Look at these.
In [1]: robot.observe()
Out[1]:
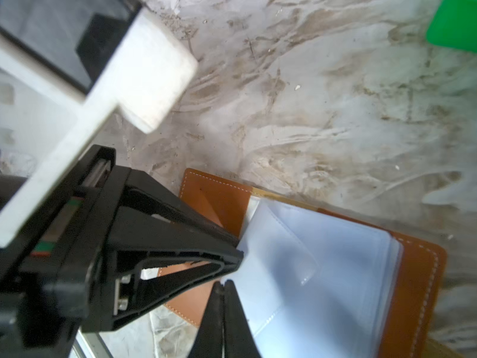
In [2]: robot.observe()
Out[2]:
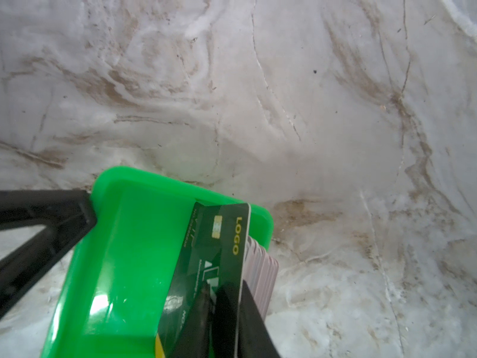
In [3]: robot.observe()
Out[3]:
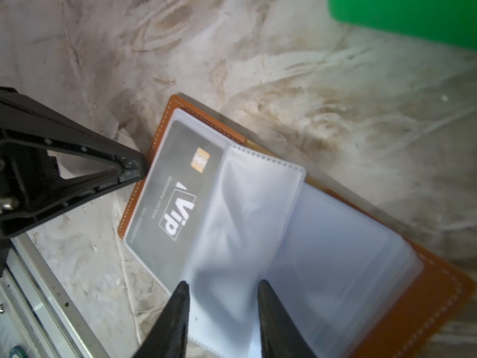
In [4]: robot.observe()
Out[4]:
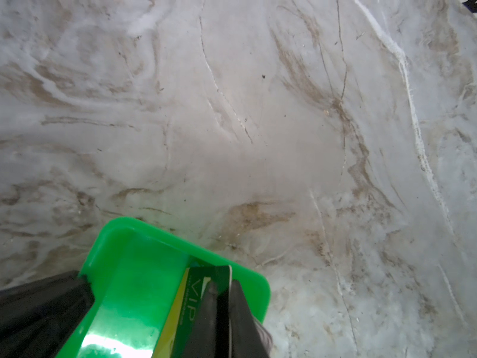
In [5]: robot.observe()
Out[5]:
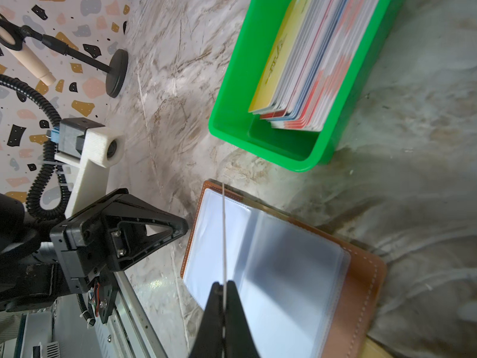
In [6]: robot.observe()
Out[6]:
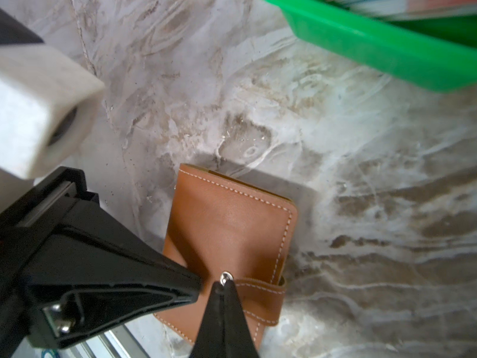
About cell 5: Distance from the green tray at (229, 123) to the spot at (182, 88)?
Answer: About 0.153 m
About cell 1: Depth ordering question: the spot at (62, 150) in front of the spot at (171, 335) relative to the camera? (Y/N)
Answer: Y
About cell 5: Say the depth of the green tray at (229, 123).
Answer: About 0.169 m
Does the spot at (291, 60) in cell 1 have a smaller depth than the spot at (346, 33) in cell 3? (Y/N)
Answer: N
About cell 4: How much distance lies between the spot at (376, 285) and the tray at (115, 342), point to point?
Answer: About 0.213 m
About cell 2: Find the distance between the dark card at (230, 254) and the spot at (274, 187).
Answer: About 0.086 m
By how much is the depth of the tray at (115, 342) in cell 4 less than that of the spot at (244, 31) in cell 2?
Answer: 0.038 m
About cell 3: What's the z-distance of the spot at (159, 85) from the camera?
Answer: About 0.128 m
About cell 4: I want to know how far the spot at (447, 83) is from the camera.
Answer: About 0.240 m
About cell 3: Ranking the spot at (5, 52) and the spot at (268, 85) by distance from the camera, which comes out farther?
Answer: The spot at (5, 52)
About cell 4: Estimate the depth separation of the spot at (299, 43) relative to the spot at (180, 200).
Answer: About 0.041 m
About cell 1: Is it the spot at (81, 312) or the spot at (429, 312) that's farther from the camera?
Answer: The spot at (429, 312)
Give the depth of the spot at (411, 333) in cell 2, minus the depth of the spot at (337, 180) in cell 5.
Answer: 0.042 m
